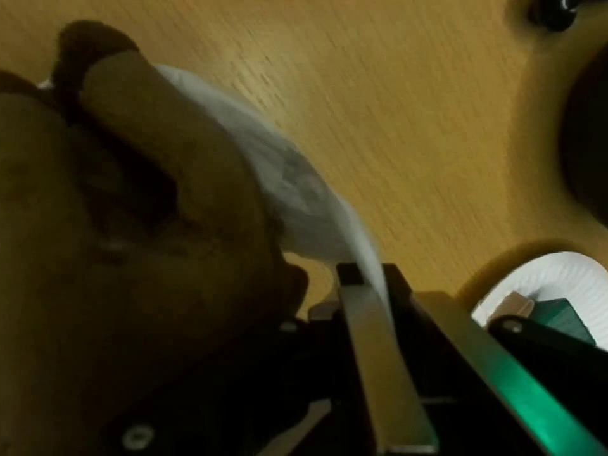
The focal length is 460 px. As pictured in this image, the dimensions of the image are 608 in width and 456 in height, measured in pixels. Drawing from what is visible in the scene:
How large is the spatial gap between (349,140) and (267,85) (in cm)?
5.4

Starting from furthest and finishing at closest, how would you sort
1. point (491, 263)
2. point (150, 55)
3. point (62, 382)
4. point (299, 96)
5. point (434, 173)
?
point (491, 263), point (434, 173), point (299, 96), point (150, 55), point (62, 382)

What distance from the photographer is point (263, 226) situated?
132 mm

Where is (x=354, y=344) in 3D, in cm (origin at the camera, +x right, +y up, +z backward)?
(1.1, -2.6, -10.4)

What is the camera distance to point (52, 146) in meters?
0.11

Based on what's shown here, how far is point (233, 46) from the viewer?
0.688ft

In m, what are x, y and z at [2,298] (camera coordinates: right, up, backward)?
(-0.064, -0.015, -0.096)

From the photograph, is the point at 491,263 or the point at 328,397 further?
the point at 491,263

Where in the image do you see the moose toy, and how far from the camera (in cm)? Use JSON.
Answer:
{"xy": [37, 253], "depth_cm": 9.9}

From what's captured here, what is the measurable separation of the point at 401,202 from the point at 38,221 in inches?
8.12

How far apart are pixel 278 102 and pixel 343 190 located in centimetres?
5.9

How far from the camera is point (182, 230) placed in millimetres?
124

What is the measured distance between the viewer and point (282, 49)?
221 mm

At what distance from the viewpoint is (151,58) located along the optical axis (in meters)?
0.19

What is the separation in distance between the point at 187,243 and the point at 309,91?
0.445 ft

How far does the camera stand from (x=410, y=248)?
282 mm

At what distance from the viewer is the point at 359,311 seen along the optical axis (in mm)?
123

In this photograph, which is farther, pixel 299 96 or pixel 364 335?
pixel 299 96
